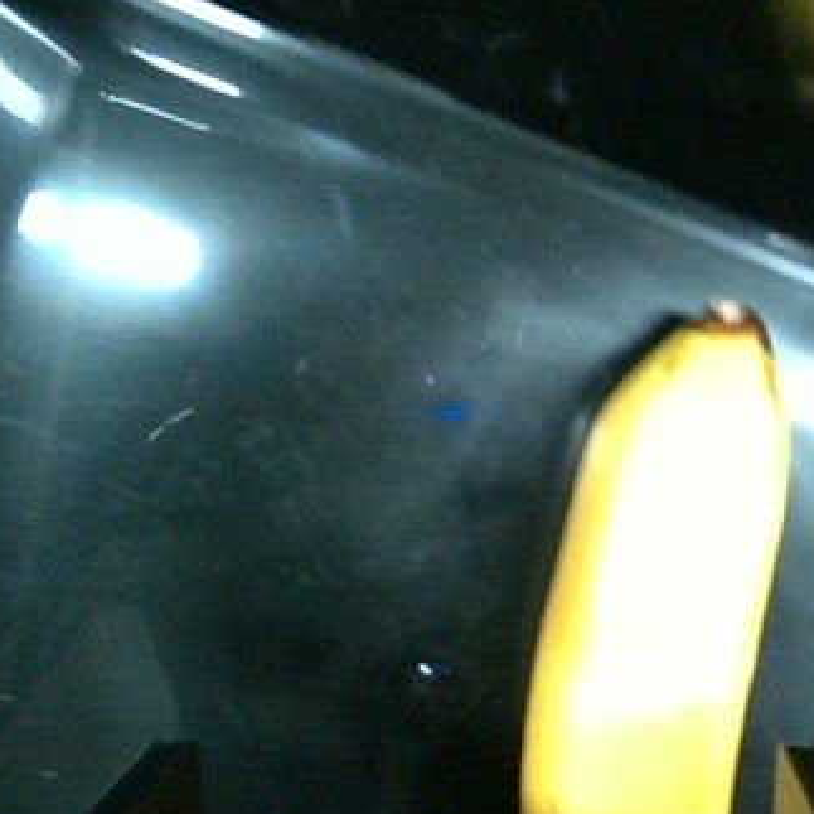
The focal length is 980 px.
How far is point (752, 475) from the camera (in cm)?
16.1
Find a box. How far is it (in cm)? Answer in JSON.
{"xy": [240, 447], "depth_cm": 19.2}
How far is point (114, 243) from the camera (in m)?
0.189
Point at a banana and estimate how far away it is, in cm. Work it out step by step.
Pixel: (656, 623)
Opposite edges: (534, 656), (755, 673)
Span in the image = sqrt((755 - 534)**2 + (673 - 656)**2) = 222 px
Actual span ~ 3.8 cm
Distance from the camera = focal length * actual span / span in the image = 980 * 3.8 / 222 = 16.8 cm
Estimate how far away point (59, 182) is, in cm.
18.7
